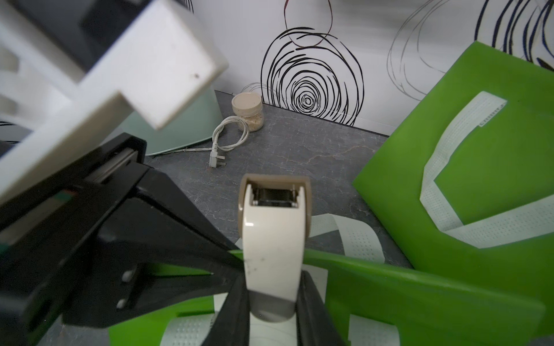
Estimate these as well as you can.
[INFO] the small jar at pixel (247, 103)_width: 69 mm
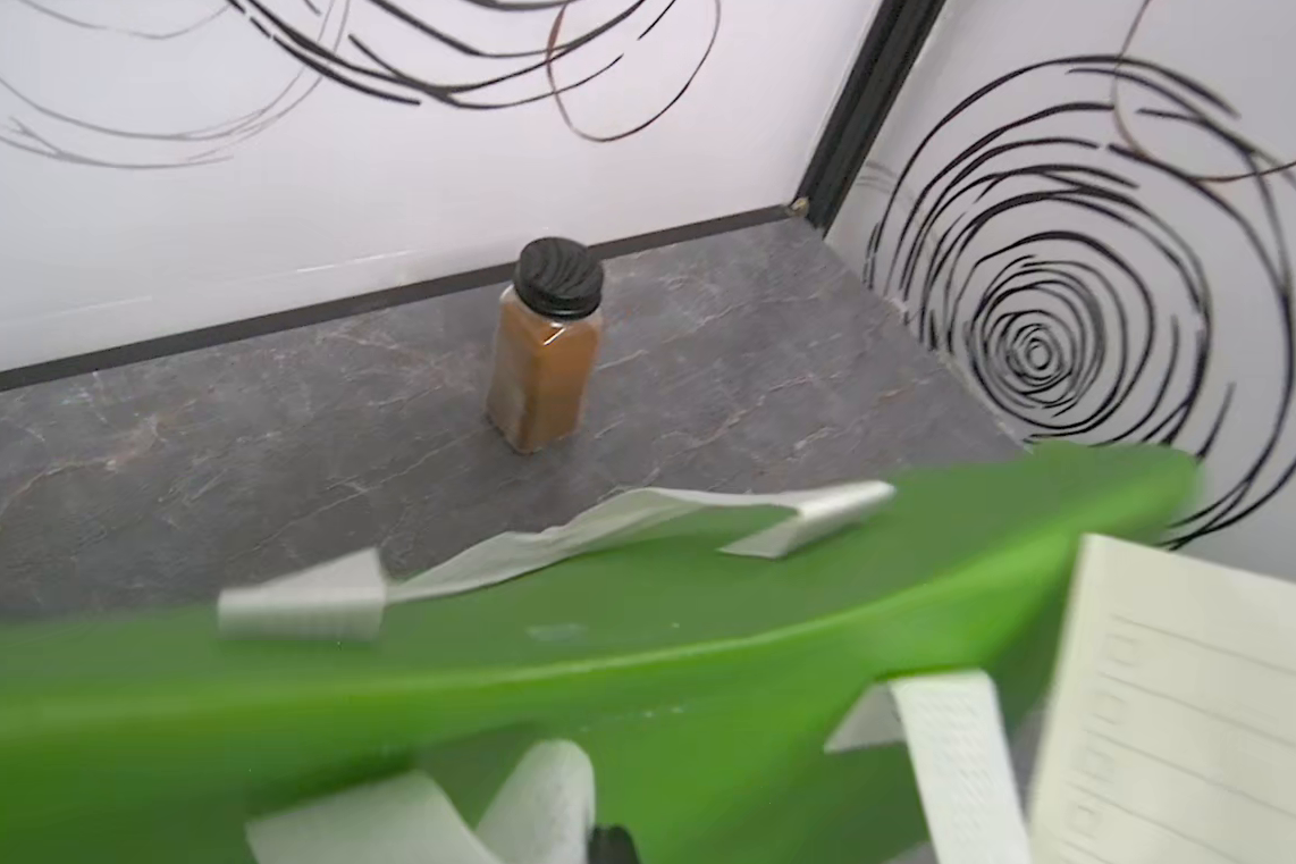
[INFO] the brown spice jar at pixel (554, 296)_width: 52 mm
